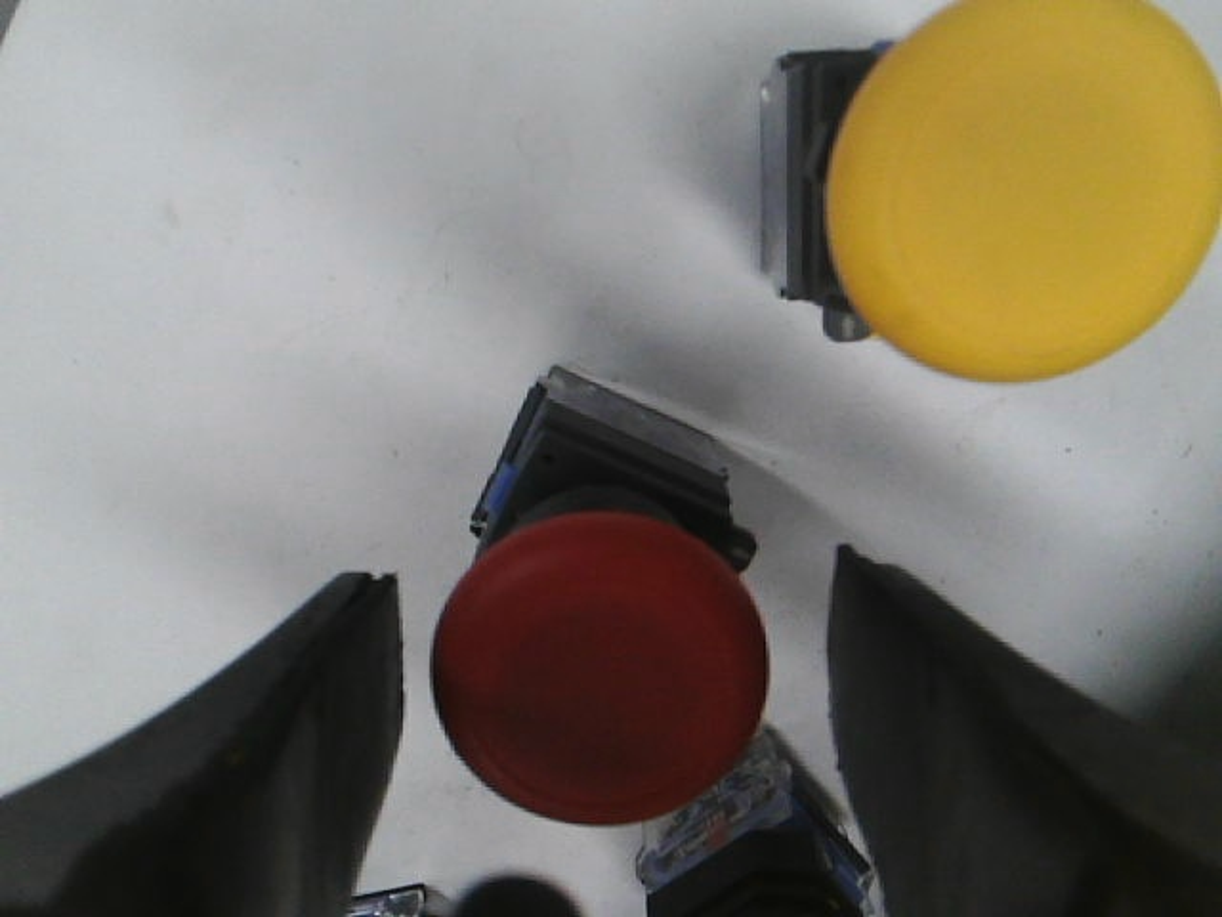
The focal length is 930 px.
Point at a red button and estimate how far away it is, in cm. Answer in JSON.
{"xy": [600, 654], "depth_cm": 10.3}
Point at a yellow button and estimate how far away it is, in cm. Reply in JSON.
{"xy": [1024, 180], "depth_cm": 9.0}
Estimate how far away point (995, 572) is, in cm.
18.4
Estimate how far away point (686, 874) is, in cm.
17.3
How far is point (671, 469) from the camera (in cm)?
14.3
